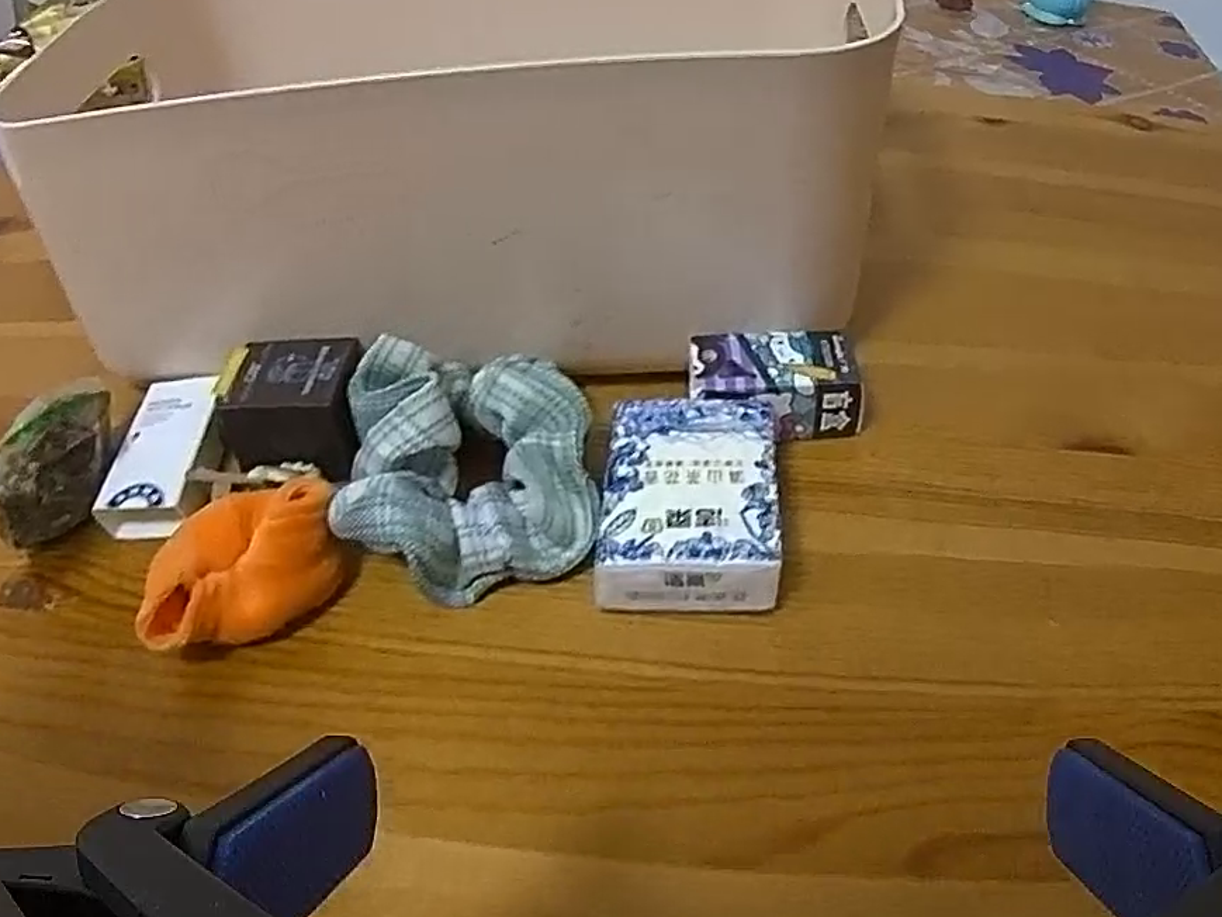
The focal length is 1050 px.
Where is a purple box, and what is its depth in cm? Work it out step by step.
Location: (778, 380)
Opposite edges: (688, 386), (862, 386)
Apparent span = 862 - 688 = 174 px
Actual span: about 5.1 cm
Depth = focal length * actual span / apparent span = 1050 * 5.1 / 174 = 30.8 cm
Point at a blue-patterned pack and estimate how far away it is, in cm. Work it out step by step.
Location: (686, 521)
Opposite edges: (601, 504), (780, 506)
Apparent span = sqrt((780 - 601)^2 + (506 - 504)^2) = 179 px
Actual span: about 4.6 cm
Depth = focal length * actual span / apparent span = 1050 * 4.6 / 179 = 27.0 cm
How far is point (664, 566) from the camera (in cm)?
25.7
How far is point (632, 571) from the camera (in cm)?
25.9
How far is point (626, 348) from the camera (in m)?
0.315
